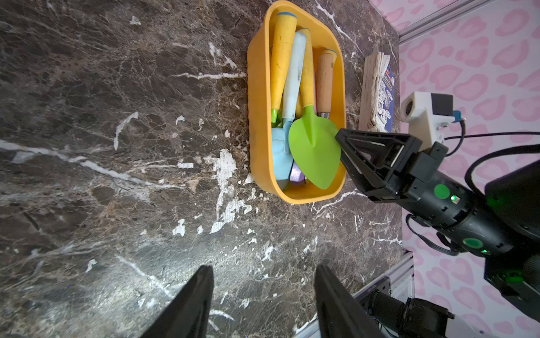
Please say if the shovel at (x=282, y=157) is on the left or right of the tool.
right
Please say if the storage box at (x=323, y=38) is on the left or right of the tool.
right
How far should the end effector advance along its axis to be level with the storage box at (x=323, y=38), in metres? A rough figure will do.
~0.28 metres
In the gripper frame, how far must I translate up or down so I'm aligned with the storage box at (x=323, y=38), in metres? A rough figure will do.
up 0.12 metres
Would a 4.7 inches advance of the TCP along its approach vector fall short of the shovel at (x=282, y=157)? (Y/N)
Y
